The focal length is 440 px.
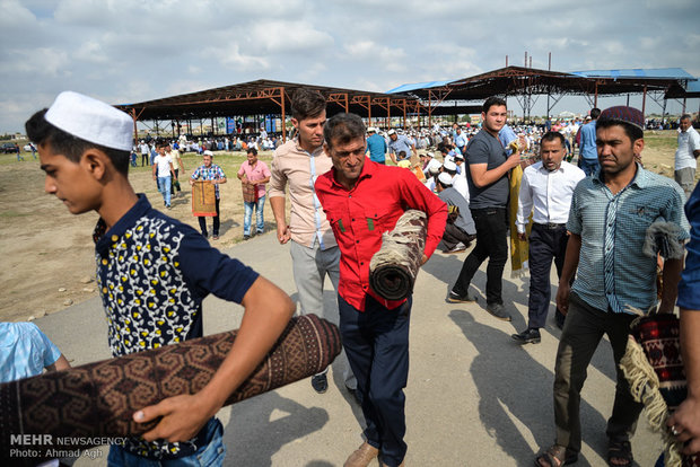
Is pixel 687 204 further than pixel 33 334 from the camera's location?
No

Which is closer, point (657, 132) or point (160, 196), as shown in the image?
point (160, 196)

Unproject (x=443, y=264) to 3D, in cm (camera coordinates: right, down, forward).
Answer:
(155, 52, 728)

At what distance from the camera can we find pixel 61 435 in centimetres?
110

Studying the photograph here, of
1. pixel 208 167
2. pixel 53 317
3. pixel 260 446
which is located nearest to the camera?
pixel 260 446

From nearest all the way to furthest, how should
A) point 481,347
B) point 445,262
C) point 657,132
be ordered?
point 481,347
point 445,262
point 657,132

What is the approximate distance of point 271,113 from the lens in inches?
1934

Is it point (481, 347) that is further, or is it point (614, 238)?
point (481, 347)

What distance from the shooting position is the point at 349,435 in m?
3.19

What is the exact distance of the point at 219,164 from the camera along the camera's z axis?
28.6 meters

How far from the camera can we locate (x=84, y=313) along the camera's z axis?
5.65 meters

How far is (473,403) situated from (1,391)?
3226 millimetres

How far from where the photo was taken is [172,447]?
4.92 ft

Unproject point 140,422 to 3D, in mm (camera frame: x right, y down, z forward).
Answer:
(-558, 504, 1164)

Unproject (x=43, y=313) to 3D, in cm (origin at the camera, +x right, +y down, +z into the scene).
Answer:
(-406, 105, 578)

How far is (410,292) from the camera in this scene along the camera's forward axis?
232cm

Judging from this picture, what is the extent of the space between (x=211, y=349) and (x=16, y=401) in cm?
47

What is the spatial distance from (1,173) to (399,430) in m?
33.0

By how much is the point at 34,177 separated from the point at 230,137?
26.2 m

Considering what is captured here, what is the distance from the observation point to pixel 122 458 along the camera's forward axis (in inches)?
62.4

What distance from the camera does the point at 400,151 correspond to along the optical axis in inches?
508

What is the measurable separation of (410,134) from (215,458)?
109 ft

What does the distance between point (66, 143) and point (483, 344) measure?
13.5 ft
